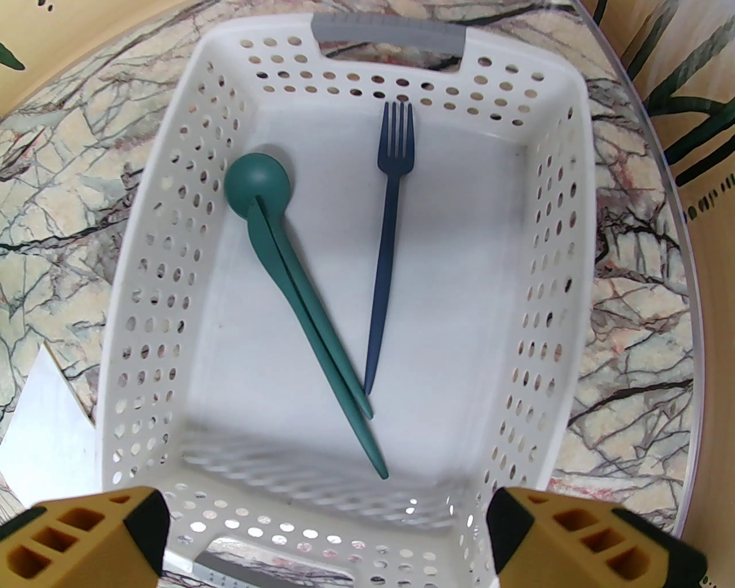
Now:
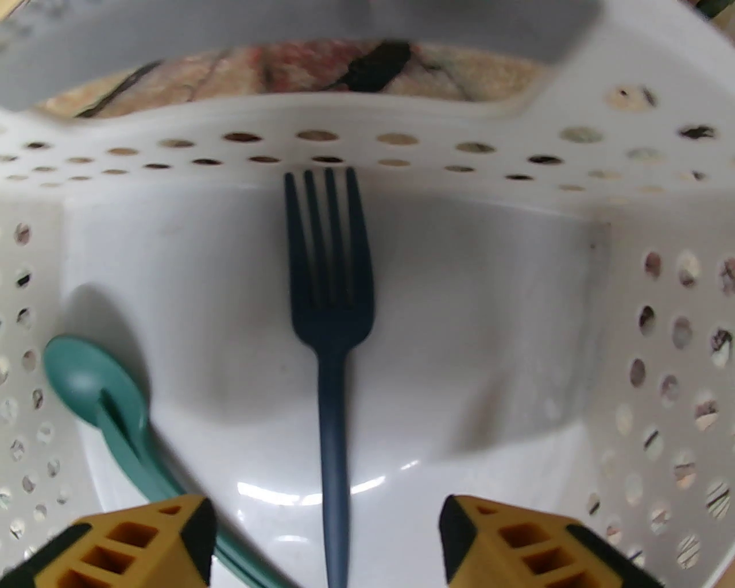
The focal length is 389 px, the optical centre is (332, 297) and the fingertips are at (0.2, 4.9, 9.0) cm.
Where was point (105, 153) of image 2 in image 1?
[321, 73]
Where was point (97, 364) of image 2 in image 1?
[270, 170]
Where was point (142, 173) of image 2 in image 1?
[323, 93]
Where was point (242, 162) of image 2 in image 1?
[370, 95]
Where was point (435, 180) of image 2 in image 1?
[443, 116]
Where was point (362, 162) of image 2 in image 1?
[415, 101]
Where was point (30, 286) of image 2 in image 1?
[235, 131]
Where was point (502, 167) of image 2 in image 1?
[464, 104]
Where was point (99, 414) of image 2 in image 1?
[252, 206]
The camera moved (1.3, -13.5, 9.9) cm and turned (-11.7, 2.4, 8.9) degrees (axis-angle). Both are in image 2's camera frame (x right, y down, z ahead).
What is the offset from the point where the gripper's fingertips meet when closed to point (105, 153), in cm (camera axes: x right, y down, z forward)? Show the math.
Match in image 1: (321, 73)
Lens distortion: too large to triangulate
Depth by eye ≈ 7.0 cm
Right of the camera ≈ -5.1 cm
Down from the camera ≈ -3.2 cm
From the fingertips = (right, down, depth) - fingertips = (-5.1, -3.2, 7.0) - (0.2, 4.9, 9.0) = (-5.3, -8.1, -2.0) cm
Between the fingers? no
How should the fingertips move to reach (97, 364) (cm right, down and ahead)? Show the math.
Match in image 1: (270, 170)
Lens distortion: too large to triangulate
Depth by eye ≈ 10.6 cm
Right of the camera ≈ -7.6 cm
Down from the camera ≈ 2.2 cm
From the fingertips = (right, down, depth) - fingertips = (-7.6, 2.2, 10.6) - (0.2, 4.9, 9.0) = (-7.8, -2.7, 1.6) cm
Between the fingers? no
